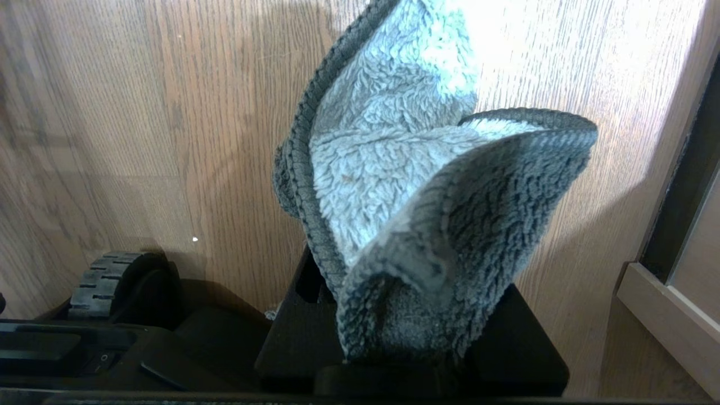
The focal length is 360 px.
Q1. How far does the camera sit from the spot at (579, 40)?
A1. 44.4 centimetres.

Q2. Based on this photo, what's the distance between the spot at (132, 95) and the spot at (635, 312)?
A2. 81.7 centimetres.

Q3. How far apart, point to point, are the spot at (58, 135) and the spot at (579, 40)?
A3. 69.0 centimetres.

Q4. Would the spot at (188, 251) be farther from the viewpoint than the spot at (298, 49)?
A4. Yes.

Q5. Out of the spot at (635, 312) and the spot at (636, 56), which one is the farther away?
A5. The spot at (635, 312).

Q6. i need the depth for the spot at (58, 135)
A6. 49.0 centimetres.

